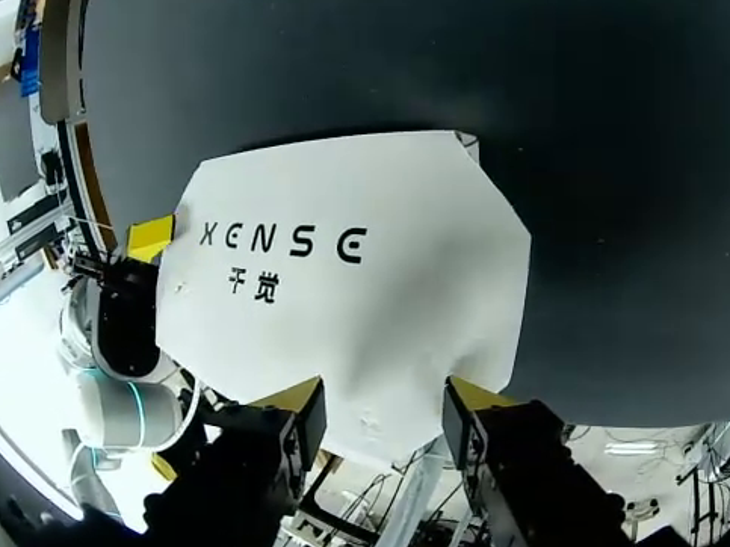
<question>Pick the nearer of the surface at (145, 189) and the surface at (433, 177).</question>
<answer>the surface at (433, 177)</answer>
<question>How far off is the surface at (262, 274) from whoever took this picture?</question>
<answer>168 millimetres</answer>
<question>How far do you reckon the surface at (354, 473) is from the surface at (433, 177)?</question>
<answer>2871 millimetres</answer>
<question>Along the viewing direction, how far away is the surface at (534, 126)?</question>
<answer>134 millimetres</answer>
